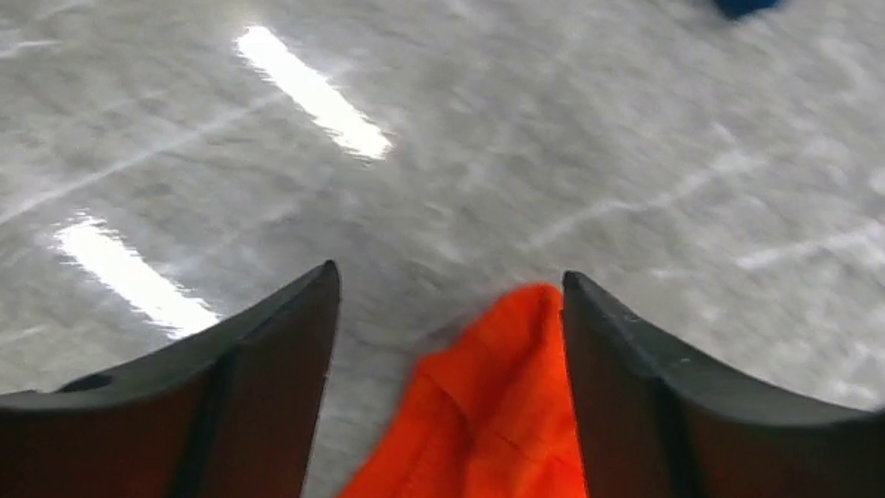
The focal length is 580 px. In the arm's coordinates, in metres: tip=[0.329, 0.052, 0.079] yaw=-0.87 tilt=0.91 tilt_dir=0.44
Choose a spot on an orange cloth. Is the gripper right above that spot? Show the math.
Orange cloth: at (472, 482)
Where the gripper would land: (400, 257)
Offset right in the image ≈ 0.024 m
Offset up in the image ≈ -0.080 m
Image right, in the arm's axes = (cos(yaw), sin(yaw)) = (cos(-0.87), sin(-0.87)) = (0.645, -0.764)
Image up, in the arm's axes = (-sin(yaw), cos(yaw)) = (0.764, 0.645)
Move = offset right × image right + offset up × image up = 0.024 × (0.645, -0.764) + (-0.080) × (0.764, 0.645) = (-0.046, -0.070) m
Goal = tip + move = (0.329, 0.052) + (-0.046, -0.070) = (0.283, -0.018) m
Distance to move = √((-0.046)² + (-0.070)²) = 0.084 m
Lined up (within 0.02 m)? 0.084 ≥ 0.02, so no
